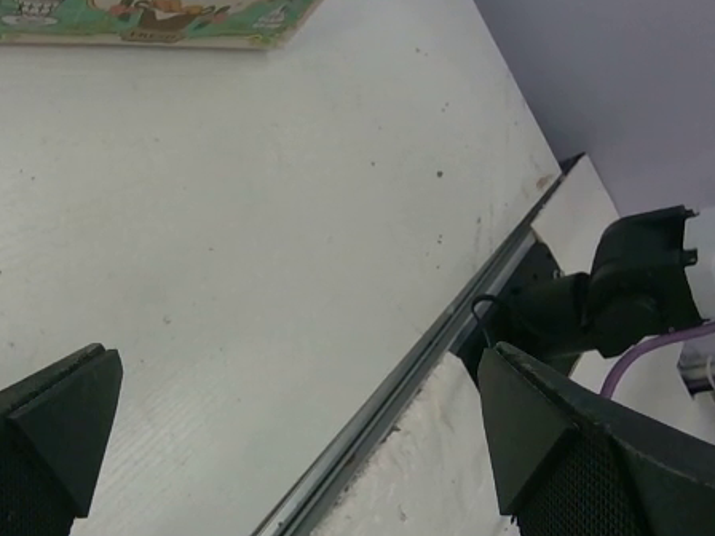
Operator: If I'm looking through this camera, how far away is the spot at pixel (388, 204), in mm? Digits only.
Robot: 472
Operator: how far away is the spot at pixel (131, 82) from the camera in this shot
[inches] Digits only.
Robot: 13.4
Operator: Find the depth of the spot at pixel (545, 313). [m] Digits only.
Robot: 0.507
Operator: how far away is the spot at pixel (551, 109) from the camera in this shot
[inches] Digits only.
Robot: 29.3
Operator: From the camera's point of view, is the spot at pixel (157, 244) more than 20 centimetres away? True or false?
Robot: True
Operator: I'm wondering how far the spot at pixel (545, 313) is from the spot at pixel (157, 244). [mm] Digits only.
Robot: 319
